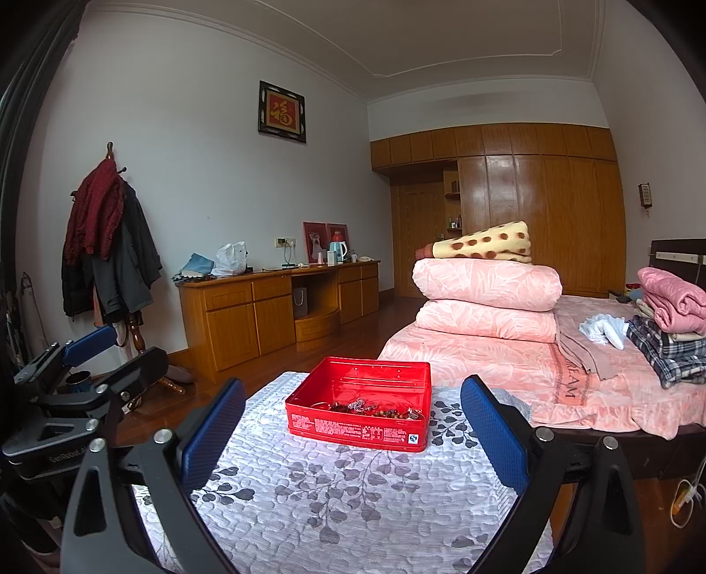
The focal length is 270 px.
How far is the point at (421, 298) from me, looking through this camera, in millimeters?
Roughly 4216 mm from the viewpoint.
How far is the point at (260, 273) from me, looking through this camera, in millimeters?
Roughly 1888 mm from the viewpoint.
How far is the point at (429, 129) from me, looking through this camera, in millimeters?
Roughly 3257 mm from the viewpoint.
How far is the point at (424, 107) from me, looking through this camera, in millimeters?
Roughly 3205 mm from the viewpoint.
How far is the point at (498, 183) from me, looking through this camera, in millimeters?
Roughly 2884 mm from the viewpoint.
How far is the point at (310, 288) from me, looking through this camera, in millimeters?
Roughly 2677 mm from the viewpoint.
